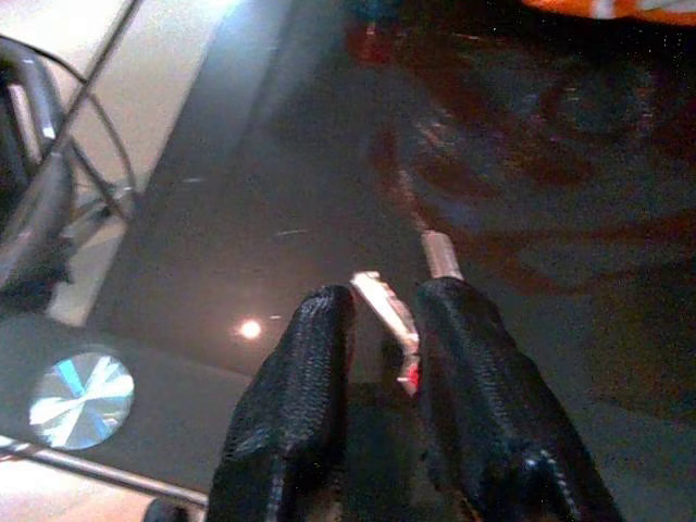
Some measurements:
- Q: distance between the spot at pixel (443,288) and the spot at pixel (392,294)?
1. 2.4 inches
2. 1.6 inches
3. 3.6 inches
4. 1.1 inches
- 1. 2.4 inches
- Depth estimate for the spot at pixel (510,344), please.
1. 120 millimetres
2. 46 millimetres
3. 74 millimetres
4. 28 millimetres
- 3. 74 millimetres
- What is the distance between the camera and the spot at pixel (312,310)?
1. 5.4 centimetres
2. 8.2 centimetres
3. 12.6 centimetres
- 2. 8.2 centimetres
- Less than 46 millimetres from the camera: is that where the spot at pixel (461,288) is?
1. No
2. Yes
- 1. No
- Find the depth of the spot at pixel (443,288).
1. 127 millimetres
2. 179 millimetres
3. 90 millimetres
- 3. 90 millimetres
